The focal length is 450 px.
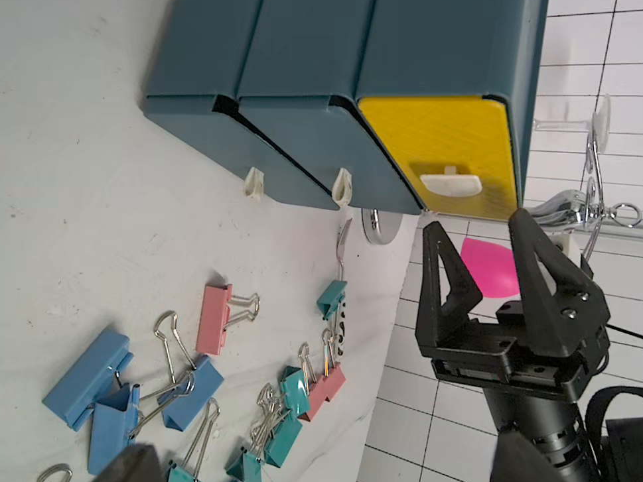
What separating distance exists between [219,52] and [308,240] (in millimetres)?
290

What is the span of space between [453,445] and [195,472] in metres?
0.574

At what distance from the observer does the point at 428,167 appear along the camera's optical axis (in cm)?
26.5

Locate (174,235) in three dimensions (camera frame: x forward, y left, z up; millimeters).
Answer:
(333, 109, 4)

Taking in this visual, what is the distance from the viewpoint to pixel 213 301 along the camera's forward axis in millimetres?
371

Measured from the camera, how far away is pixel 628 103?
0.628 meters

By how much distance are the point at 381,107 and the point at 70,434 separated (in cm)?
25.9

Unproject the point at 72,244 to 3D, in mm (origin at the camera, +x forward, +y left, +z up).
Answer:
(261, 146, -2)

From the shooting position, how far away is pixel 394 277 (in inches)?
33.37

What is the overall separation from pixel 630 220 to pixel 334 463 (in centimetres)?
51.4

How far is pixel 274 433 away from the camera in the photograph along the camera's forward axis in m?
0.492

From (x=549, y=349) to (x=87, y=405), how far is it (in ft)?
0.866

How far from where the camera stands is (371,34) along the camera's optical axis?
0.698 feet

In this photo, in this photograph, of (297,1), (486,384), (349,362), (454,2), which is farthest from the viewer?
(349,362)

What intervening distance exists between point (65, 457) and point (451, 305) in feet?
0.824

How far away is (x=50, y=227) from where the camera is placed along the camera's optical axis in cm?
24.7

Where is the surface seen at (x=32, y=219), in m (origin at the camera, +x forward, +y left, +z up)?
(0.237, 0.155, 0.011)

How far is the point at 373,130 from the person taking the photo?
0.772 ft

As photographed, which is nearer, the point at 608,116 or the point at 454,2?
the point at 454,2

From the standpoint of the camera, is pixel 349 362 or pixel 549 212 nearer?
pixel 549 212

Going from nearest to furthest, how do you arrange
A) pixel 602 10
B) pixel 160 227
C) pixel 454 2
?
pixel 454 2, pixel 160 227, pixel 602 10

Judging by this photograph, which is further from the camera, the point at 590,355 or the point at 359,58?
the point at 590,355

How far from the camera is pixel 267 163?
32.5 centimetres
